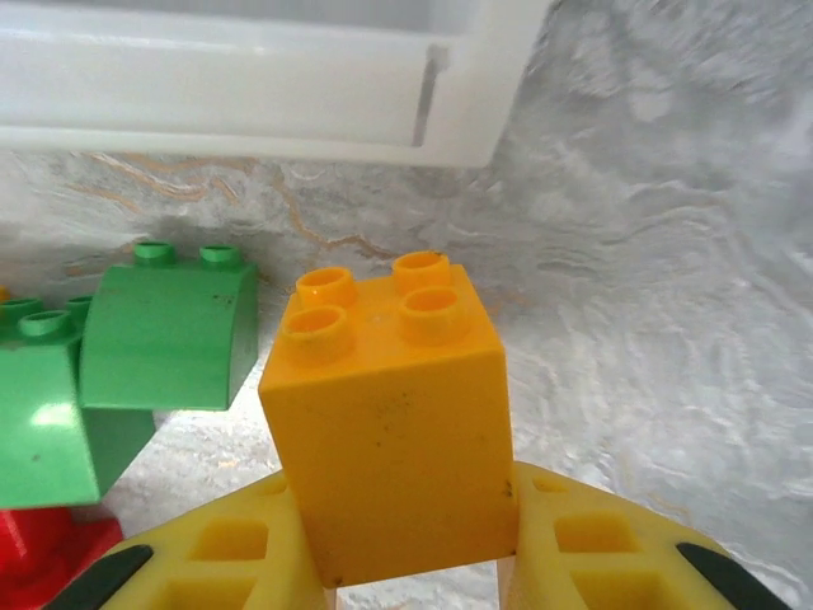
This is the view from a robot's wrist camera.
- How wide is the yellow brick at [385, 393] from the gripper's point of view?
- approximately 1.2 inches
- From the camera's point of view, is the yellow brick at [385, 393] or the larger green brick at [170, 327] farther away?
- the larger green brick
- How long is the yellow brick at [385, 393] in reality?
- approximately 1.8 inches
